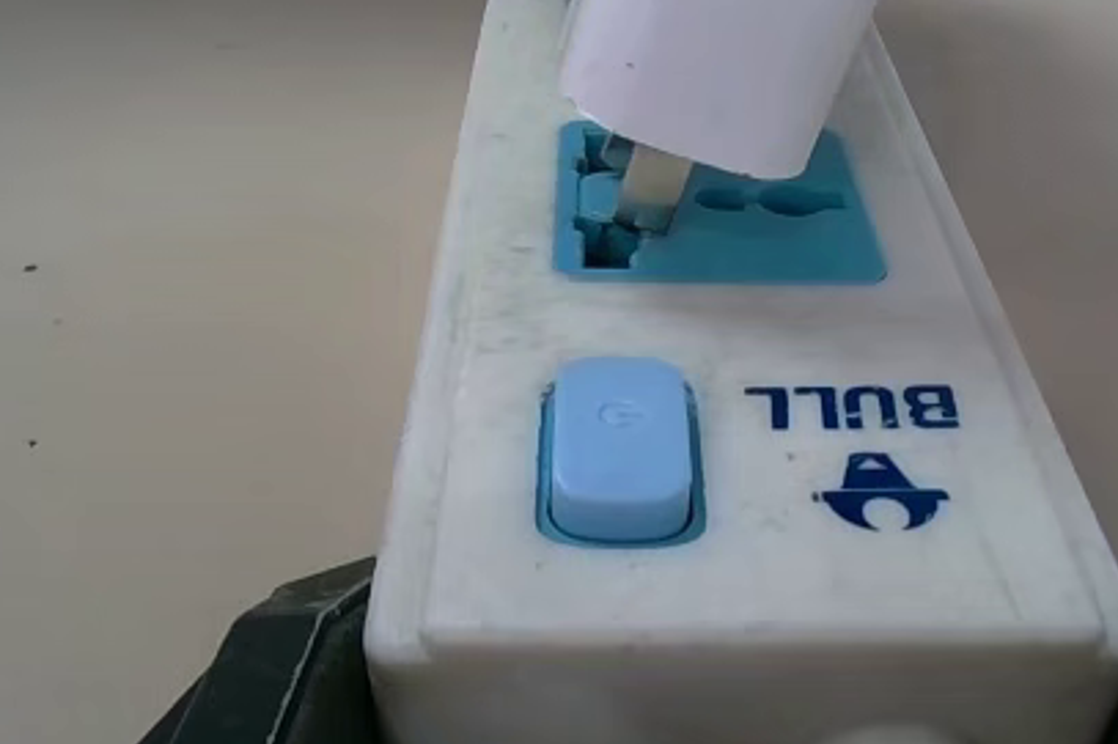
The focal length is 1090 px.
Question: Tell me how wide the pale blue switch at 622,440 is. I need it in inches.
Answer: approximately 0.4 inches

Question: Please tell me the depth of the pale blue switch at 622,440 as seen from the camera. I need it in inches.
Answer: approximately 3.2 inches

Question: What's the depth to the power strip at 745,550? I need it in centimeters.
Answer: approximately 7.8 centimeters

